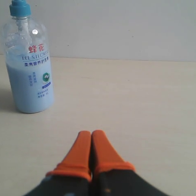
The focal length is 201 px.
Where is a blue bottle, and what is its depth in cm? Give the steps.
Pixel: (29, 69)
Endpoints: (5, 59), (48, 52)
Size in pixels = sqrt((48 - 5)^2 + (59 - 52)^2) = 44 px
True size ≈ 8.0 cm
Depth = focal length * true size / size in pixels = 201 * 8.0 / 44 = 36.5 cm
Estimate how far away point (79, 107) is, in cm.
44.9
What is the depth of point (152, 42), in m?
0.64
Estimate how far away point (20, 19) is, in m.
0.35
